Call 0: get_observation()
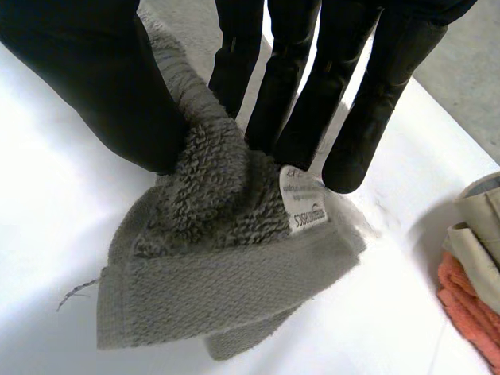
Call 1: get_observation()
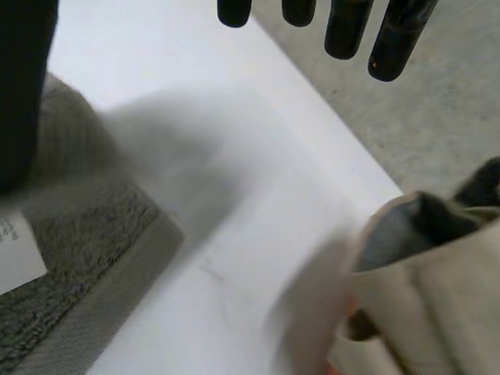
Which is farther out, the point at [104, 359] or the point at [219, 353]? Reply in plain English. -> Of the pair the point at [104, 359] and the point at [219, 353], the one farther out is the point at [219, 353].
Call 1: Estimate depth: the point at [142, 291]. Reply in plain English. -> The distance between the lens and the point at [142, 291] is 6.6 inches.
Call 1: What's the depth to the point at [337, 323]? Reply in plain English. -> The range from the camera to the point at [337, 323] is 10.3 inches.
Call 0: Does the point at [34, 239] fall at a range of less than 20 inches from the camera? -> Yes.
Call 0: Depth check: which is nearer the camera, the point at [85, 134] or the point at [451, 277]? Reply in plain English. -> In the comparison between the point at [85, 134] and the point at [451, 277], the closer to the camera is the point at [85, 134].
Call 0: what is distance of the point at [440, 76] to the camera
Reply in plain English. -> The depth of the point at [440, 76] is 22.7 inches.
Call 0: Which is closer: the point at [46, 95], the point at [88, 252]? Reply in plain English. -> The point at [46, 95] and the point at [88, 252] differ in depth, and the closer of them is the point at [88, 252].
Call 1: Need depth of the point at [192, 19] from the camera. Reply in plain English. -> The distance between the lens and the point at [192, 19] is 14.4 inches.
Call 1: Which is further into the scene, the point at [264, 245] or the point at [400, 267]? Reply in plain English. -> Looking at the point at [264, 245] and the point at [400, 267], the one further back is the point at [264, 245].
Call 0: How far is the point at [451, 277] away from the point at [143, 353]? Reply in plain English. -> Measured in 3D, the distance from the point at [451, 277] to the point at [143, 353] is 10.4 inches.
